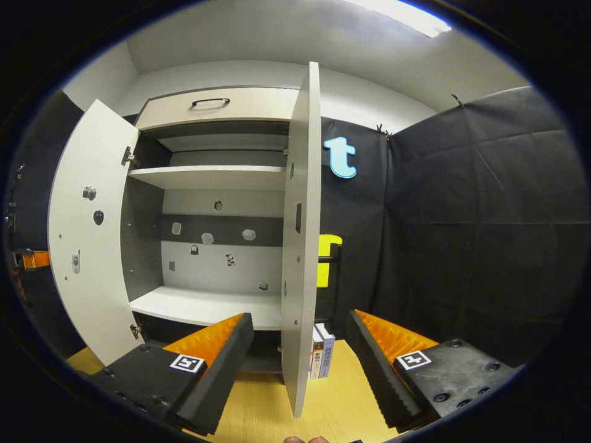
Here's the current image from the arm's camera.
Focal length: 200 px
the point at (180, 101) observed depth ... 39.8 centimetres.
est. distance the point at (180, 101) to the point at (207, 192) ... 38.3 centimetres.
the point at (207, 192) depth (from camera) ... 66.6 centimetres.
lens-to-point at (447, 312) distance ... 54.2 centimetres.
